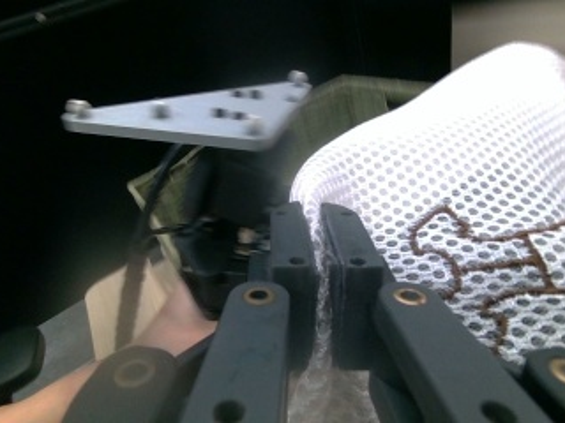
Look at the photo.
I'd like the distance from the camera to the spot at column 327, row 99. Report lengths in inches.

Roughly 23.8 in from the viewpoint.

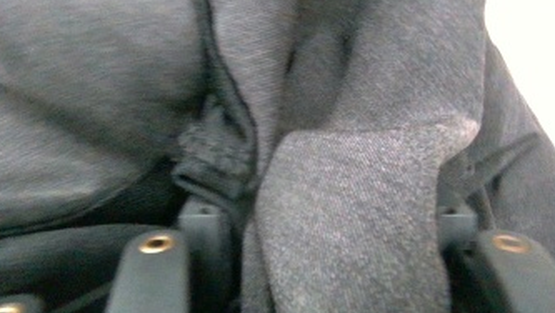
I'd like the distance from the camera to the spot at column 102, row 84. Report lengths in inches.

Roughly 3.6 in from the viewpoint.

